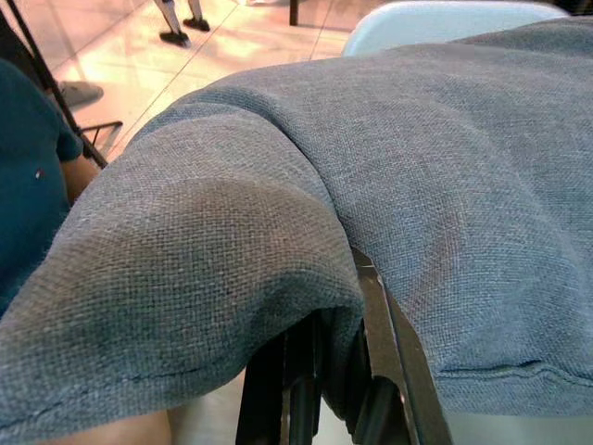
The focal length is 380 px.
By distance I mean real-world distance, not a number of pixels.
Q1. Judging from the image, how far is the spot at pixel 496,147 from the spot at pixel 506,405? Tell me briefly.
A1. Estimated: 0.073m.

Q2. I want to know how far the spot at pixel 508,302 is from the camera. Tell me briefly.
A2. Approximately 0.093m.

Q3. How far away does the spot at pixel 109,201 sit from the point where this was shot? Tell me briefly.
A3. About 0.072m.

